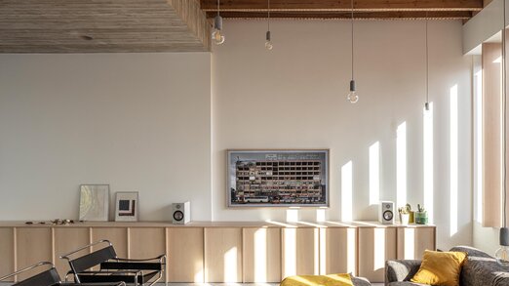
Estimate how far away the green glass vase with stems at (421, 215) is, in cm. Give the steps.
Opposite edges: (419, 204), (420, 224)
Actual size ≈ 28.1 cm
Size in pixels = √((420 - 419)² + (224 - 204)²) = 20 px
Focal length ≈ 480 px
Distance = focal length × actual size / size in pixels = 480 × 28.1 / 20 = 674.4 cm
